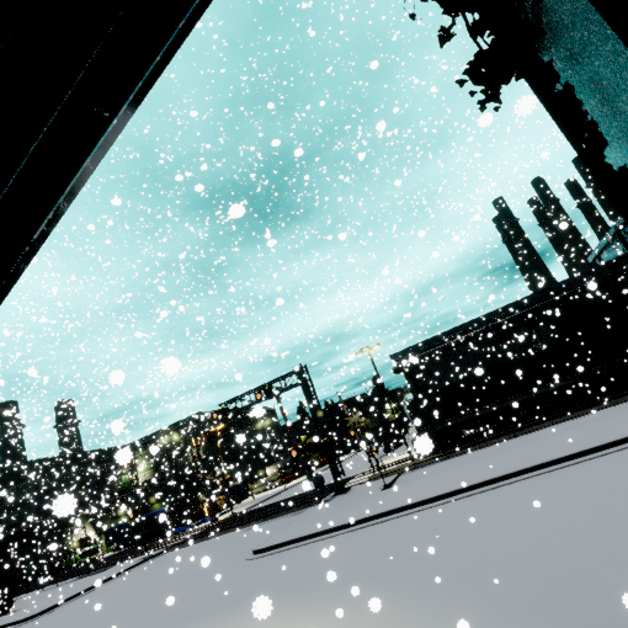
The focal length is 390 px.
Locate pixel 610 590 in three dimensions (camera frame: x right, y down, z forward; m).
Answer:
(4.41, 4.14, 5.82)

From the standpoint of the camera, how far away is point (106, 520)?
56.5 metres

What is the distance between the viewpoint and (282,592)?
36.5 feet

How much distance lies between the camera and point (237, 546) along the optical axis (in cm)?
2196

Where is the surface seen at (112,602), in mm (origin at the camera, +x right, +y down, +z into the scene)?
(-9863, 14182, 18836)

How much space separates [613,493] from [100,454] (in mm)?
69725

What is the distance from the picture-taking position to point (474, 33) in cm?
270

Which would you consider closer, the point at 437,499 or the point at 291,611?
the point at 291,611

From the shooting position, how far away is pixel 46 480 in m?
53.8

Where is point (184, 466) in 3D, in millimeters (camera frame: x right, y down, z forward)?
(-19490, 22938, 58254)

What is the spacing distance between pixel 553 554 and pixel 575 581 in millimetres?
1256

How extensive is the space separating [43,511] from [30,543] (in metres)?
4.14

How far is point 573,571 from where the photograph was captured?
668 centimetres

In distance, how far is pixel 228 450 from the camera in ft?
214

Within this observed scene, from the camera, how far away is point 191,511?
5305 centimetres

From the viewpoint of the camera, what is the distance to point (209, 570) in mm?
17941

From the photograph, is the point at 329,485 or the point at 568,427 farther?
the point at 329,485

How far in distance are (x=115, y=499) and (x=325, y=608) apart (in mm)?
63319

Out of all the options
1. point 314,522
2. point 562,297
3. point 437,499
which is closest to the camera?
point 437,499

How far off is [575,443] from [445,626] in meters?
11.6

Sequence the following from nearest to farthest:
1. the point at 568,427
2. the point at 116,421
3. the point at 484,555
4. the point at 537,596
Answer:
the point at 116,421, the point at 537,596, the point at 484,555, the point at 568,427

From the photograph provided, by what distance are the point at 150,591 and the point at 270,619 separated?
40.2ft
